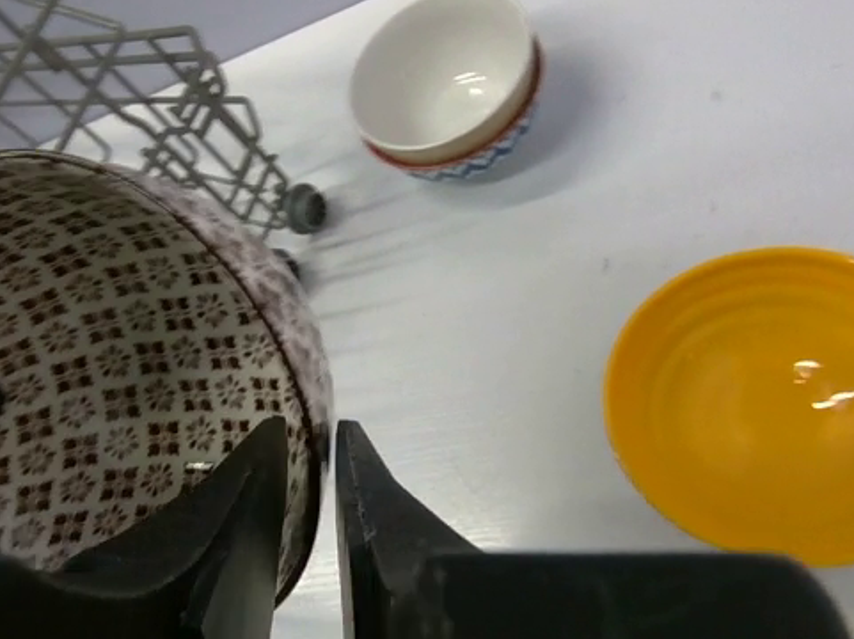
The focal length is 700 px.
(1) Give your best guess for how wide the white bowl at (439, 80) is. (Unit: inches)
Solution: 4.4 in
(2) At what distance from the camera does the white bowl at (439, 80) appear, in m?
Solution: 0.460 m
